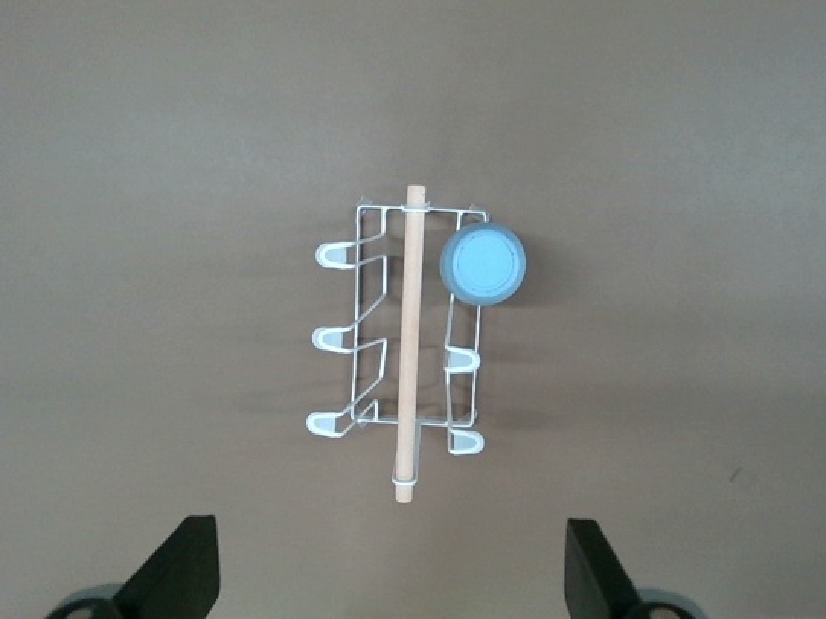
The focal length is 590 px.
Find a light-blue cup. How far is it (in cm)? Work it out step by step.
Position in the image: (480, 262)
Edges: (441, 265), (526, 265)
Span in pixels = 526 - 441 = 85 px
True span ≈ 6.6 cm
Depth = focal length × true span / span in pixels = 590 × 6.6 / 85 = 45.8 cm
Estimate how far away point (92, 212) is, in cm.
61.5
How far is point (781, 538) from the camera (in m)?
0.66
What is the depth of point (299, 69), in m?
0.58
